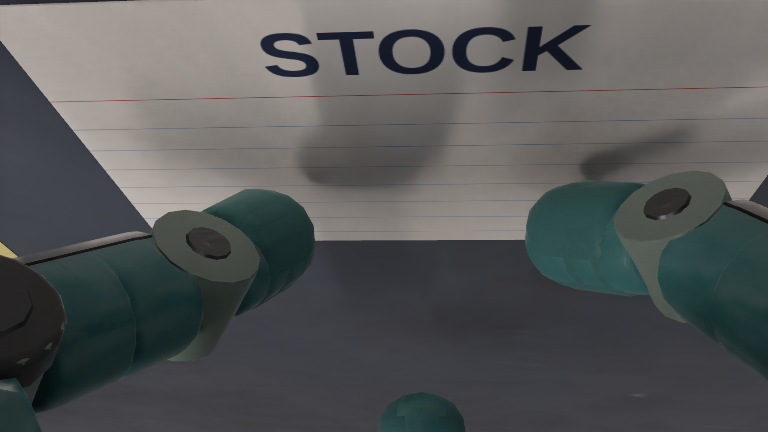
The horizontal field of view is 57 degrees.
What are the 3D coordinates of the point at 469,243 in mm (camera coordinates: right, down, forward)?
(20, 6, 165)

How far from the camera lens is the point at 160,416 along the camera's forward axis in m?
0.347

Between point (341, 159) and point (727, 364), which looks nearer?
point (341, 159)

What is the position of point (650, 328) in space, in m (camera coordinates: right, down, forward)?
(0.079, 0.033, 0.211)

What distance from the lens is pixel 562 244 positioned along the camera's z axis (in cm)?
11.5

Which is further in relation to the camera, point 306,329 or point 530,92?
point 306,329

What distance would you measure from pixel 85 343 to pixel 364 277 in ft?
0.354

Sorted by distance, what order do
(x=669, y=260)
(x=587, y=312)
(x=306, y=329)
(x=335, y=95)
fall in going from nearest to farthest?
(x=669, y=260) → (x=335, y=95) → (x=587, y=312) → (x=306, y=329)

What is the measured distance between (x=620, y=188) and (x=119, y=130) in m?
0.087

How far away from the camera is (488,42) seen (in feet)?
0.343

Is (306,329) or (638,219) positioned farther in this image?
(306,329)

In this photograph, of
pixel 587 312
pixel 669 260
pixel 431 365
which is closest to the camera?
pixel 669 260

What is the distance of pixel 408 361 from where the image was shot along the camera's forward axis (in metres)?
0.250

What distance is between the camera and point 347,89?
0.379 feet

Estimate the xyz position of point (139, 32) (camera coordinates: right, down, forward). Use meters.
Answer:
(-0.036, -0.027, 0.105)

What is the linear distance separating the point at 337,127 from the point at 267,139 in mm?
14

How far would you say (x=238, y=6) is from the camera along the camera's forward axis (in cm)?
10.0

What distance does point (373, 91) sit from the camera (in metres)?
0.116

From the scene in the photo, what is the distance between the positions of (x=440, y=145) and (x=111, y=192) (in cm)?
7.1

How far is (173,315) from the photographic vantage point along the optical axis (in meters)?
0.093

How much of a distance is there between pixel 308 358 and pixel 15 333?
183 mm

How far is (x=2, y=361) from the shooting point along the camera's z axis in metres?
0.070
